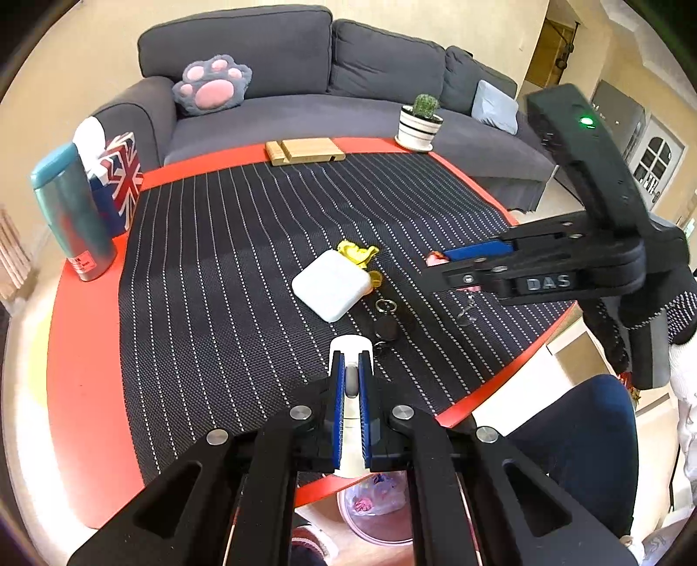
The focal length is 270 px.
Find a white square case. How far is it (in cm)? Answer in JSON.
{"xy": [332, 284], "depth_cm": 23.7}
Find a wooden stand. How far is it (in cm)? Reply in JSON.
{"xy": [306, 152], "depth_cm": 40.3}
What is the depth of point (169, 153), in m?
0.475
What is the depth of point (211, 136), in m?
0.535
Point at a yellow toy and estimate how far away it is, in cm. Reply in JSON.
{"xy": [358, 254], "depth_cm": 25.9}
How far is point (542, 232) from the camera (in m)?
0.152
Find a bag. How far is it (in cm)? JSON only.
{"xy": [377, 507], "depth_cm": 46.0}
